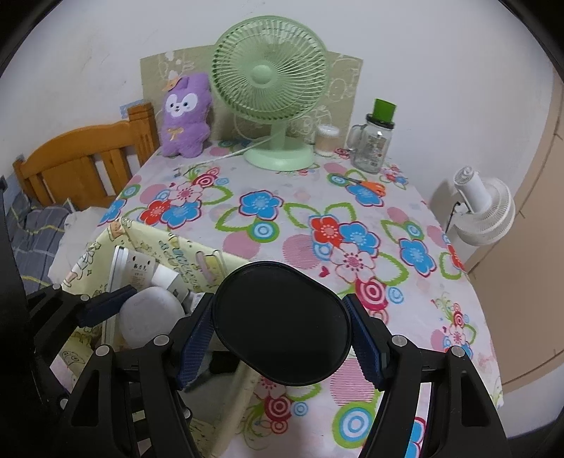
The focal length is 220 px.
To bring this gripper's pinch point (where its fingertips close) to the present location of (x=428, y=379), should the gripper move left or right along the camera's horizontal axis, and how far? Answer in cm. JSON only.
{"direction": "right", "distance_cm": 5.8}

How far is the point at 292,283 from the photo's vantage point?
11.6 cm

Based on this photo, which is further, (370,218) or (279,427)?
(370,218)

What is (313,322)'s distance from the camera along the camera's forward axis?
103 mm

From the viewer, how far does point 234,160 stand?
48.4cm

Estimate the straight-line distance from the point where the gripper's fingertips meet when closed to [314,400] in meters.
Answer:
0.142

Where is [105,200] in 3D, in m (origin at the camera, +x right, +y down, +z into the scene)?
(-0.685, -0.161, 0.638)

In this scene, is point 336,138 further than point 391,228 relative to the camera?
Yes

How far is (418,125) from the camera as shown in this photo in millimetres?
520

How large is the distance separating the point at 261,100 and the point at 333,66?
0.948 feet

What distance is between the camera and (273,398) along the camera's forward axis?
0.179 meters

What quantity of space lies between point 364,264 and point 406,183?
344mm

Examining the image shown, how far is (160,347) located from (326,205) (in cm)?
36.6

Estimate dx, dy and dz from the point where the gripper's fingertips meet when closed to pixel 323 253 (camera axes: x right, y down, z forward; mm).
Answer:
(63, -19, 185)

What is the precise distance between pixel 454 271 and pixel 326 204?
0.282 meters

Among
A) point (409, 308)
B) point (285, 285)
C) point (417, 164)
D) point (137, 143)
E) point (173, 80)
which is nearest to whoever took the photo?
point (285, 285)

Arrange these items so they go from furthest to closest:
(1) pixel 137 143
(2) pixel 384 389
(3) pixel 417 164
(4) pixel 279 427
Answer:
(3) pixel 417 164 > (1) pixel 137 143 > (4) pixel 279 427 > (2) pixel 384 389

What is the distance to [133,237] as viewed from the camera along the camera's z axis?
20.2cm

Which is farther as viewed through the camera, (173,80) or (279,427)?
(173,80)

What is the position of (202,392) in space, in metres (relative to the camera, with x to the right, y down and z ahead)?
(-0.078, 0.151, 0.168)

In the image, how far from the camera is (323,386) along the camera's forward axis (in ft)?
0.624

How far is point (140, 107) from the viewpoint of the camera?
41.8 centimetres

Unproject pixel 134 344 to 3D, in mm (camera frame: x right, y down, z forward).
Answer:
(-103, 73, 115)

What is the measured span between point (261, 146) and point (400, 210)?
1.170 ft

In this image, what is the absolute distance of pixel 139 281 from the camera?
176 millimetres

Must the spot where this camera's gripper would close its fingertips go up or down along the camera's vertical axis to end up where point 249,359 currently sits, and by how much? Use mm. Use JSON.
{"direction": "down", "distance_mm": 19}

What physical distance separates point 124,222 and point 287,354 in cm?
21.0
